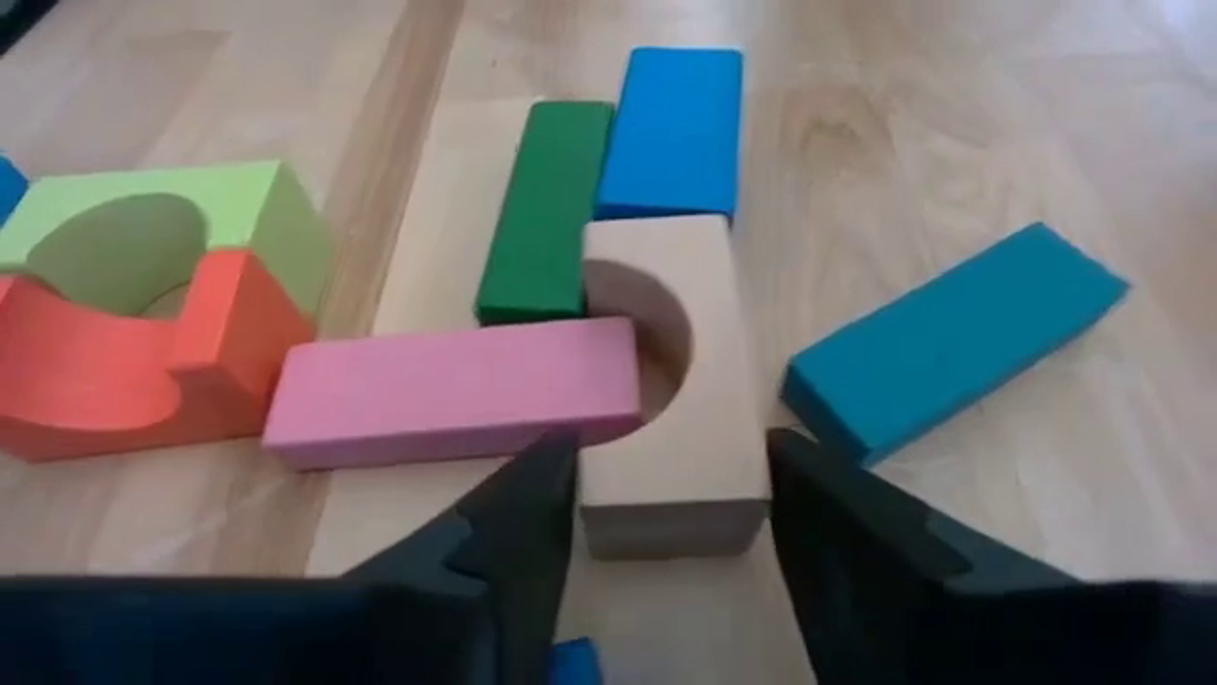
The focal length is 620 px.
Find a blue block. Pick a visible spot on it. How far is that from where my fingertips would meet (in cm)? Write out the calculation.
Where the fingertips would meet: at (674, 447), depth ≈ 10.9 cm
Blue block: at (881, 381), depth ≈ 12.0 cm
Ahead = object depth − fingertip depth = 12.0 − 10.9 = 1.1 cm
Right of the fingertips ≈ 4.1 cm
Down from the fingertips ≈ -1.1 cm
Total distance = √(ahead² + right² + down²) = √(1.1² + 4.1² + (-1.1)²) = 4.4 cm
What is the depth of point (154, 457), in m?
0.136
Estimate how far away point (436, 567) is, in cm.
6.0
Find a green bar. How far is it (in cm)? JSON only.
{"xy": [529, 292], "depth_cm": 13.4}
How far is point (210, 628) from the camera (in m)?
0.036
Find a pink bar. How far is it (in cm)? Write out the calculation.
Location: (432, 396)
Edges: (271, 410), (637, 379)
Size in the image = √((637 − 271)² + (410 − 379)²) = 367 px
Actual size ≈ 7.4 cm
Depth = focal length × actual size ÷ size in the image = 620 × 7.4 ÷ 367 = 12.5 cm
